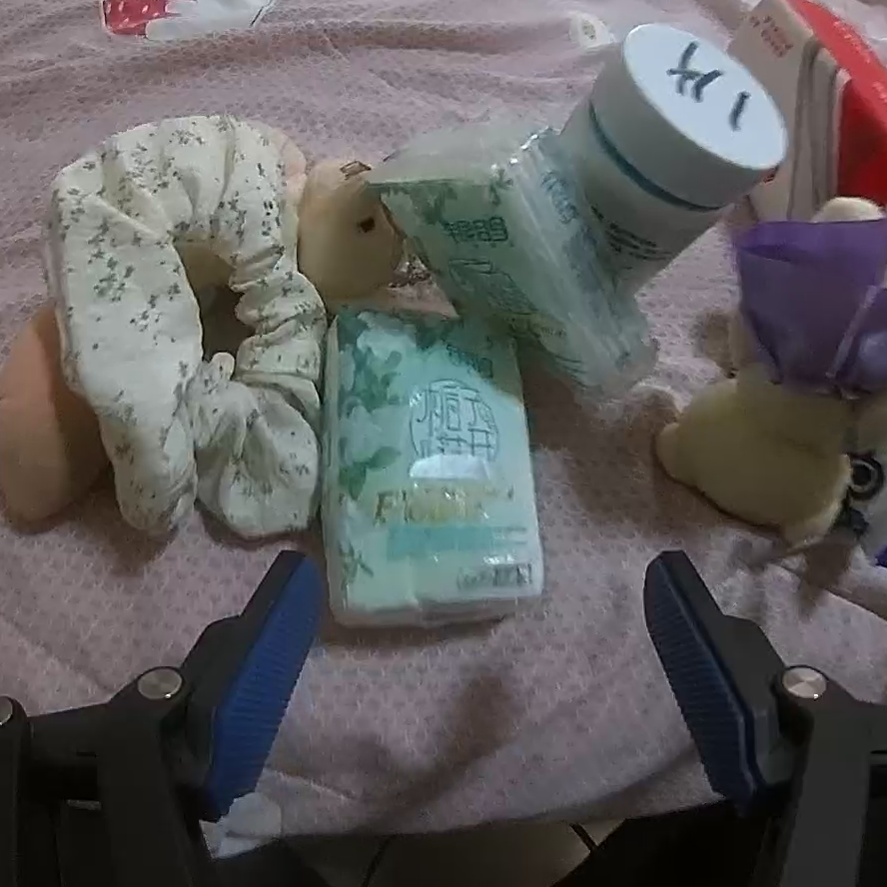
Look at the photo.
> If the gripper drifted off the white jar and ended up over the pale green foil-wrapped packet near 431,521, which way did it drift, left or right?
Left.
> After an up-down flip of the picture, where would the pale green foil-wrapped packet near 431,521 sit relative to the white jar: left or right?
Left.
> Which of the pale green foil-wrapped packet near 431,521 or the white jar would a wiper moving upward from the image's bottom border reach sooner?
The pale green foil-wrapped packet.
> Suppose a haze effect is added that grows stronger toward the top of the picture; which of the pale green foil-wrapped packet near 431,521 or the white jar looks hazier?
The white jar.
